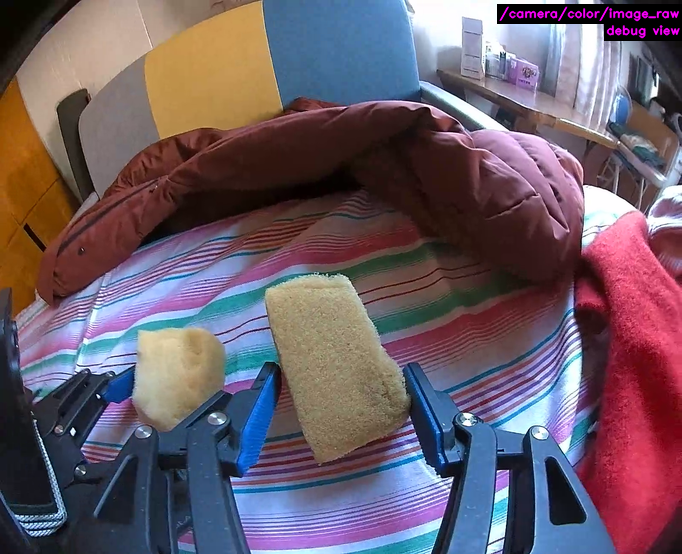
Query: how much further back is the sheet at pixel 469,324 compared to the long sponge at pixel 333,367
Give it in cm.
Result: About 4.8 centimeters
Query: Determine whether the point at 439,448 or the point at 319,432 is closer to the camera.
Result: The point at 439,448
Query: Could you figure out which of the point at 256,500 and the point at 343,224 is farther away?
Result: The point at 343,224
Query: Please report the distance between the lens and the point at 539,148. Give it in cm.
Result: About 15.4 centimeters
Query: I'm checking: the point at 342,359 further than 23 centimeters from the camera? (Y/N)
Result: N
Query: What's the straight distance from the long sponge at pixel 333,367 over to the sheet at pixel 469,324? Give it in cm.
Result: About 9.8 centimeters
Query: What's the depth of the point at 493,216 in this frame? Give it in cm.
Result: About 11.3 centimeters
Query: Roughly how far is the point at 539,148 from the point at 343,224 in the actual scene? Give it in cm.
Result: About 19.7 centimeters
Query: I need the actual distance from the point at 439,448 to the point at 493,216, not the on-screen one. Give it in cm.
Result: About 11.0 centimeters
